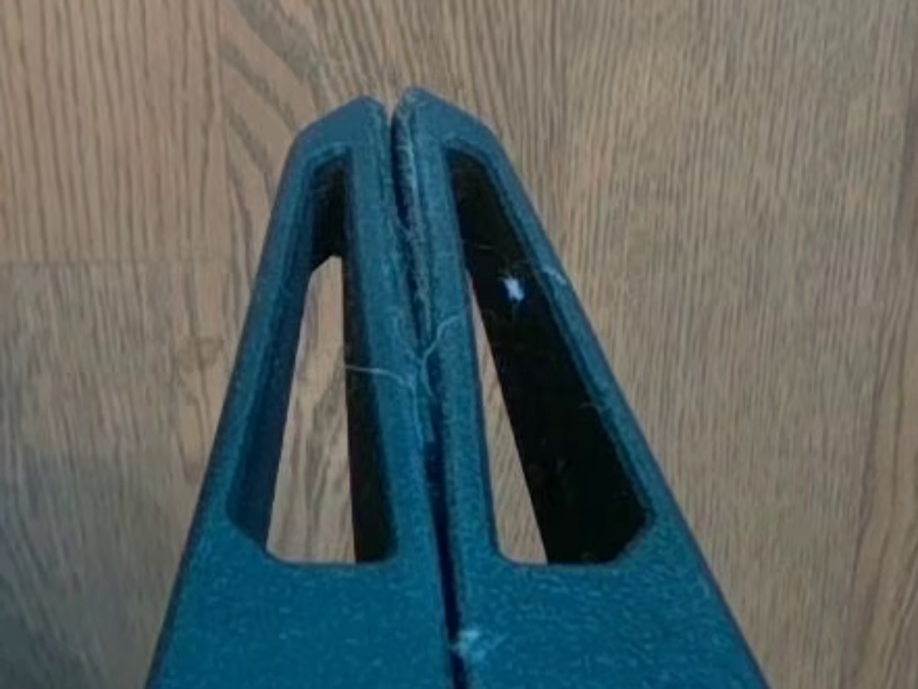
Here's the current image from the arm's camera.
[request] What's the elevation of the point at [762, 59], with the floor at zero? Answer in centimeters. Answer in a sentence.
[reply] The point at [762, 59] is 0.0 cm above the floor.
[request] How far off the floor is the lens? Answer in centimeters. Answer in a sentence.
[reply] The lens's height over the floor is 48.1 cm.
